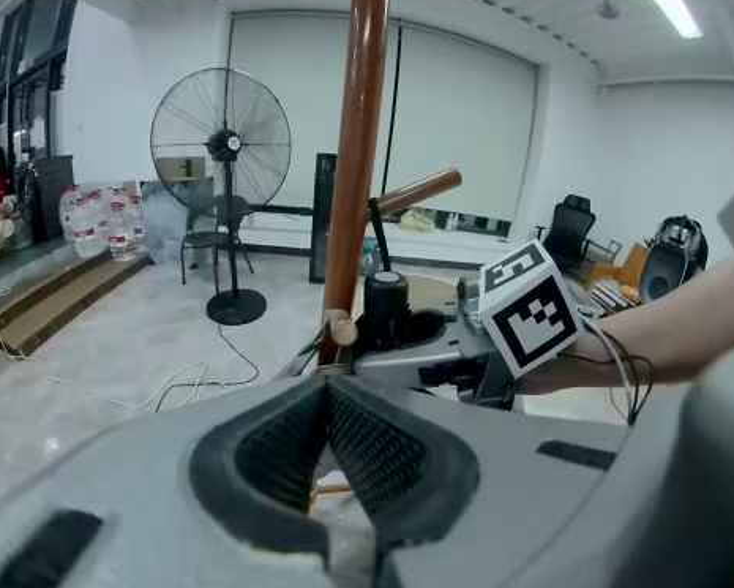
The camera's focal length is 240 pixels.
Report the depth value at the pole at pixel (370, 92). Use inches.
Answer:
5.6 in
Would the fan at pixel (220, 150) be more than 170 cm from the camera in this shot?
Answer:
no
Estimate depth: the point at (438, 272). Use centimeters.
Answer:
258.7 cm
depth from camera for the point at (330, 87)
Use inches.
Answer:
70.5 in
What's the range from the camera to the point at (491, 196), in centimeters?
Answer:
260.3 cm
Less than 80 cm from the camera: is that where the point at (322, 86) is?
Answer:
no
